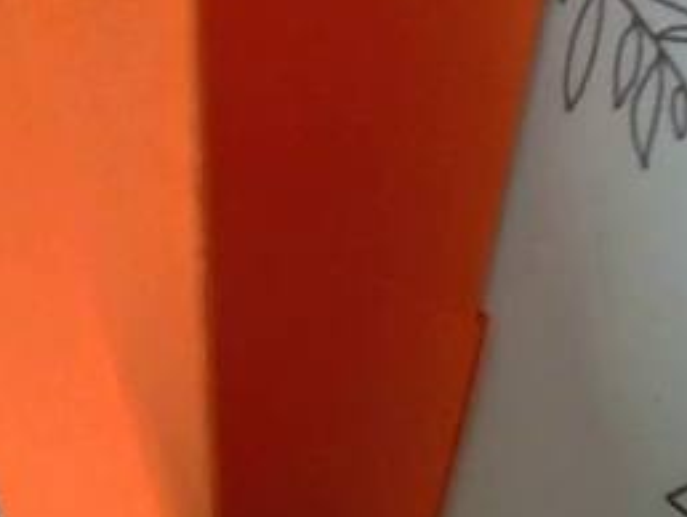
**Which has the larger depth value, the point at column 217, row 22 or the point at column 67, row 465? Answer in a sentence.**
Of the point at column 217, row 22 and the point at column 67, row 465, the one sitting further away is the point at column 67, row 465.

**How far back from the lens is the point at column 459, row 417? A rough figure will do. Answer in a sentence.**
The estimated depth of the point at column 459, row 417 from the camera is 82mm.

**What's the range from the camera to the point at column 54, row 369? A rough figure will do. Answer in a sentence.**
The image puts the point at column 54, row 369 at a depth of 109mm.

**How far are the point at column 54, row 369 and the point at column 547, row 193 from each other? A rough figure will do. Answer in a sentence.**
The distance of the point at column 54, row 369 from the point at column 547, row 193 is about 58mm.

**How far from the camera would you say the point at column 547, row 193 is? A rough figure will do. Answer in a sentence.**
In camera coordinates, the point at column 547, row 193 has a depth of 76mm.

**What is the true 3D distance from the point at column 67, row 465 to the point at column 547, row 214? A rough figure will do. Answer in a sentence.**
distance from the point at column 67, row 465 to the point at column 547, row 214 is roughly 60mm

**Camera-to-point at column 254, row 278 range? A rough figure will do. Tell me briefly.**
The depth of the point at column 254, row 278 is 82mm.

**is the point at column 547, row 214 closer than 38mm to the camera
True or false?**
false

